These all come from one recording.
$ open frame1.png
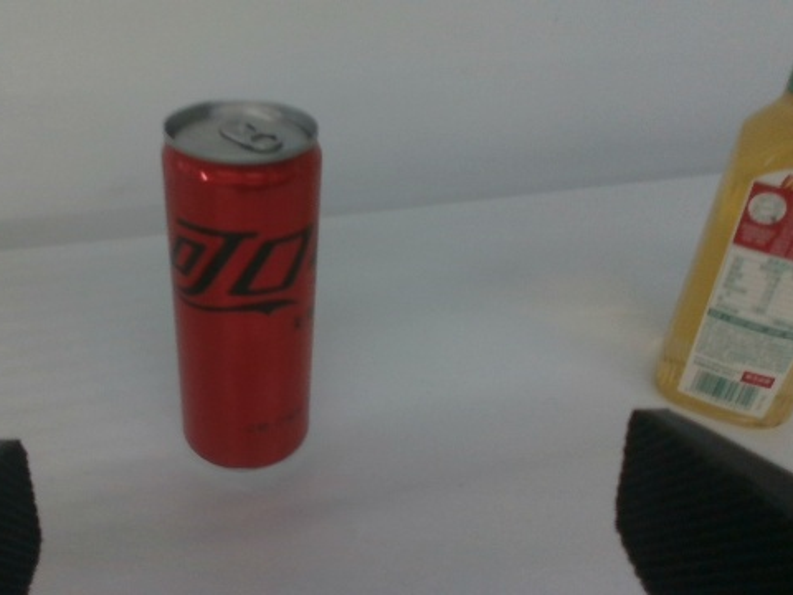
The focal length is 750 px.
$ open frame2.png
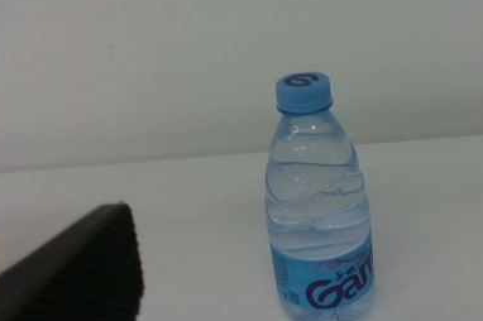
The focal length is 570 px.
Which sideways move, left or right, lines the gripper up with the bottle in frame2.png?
left
